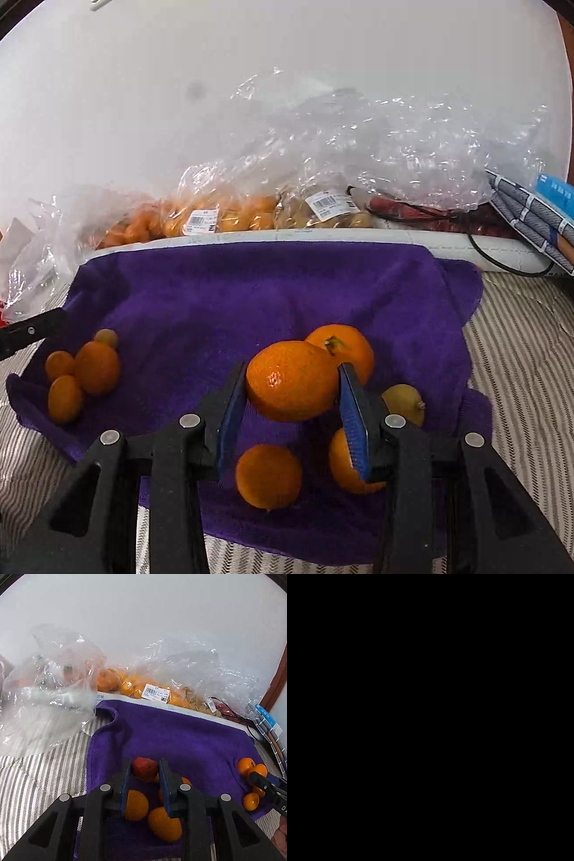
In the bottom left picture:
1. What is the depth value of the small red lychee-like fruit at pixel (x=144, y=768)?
I'd estimate 10.7 centimetres.
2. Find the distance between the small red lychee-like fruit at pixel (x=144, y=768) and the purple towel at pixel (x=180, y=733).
Straight line: 15.3 centimetres.
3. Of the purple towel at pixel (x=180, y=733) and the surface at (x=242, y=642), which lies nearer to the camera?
Going with the purple towel at pixel (x=180, y=733).
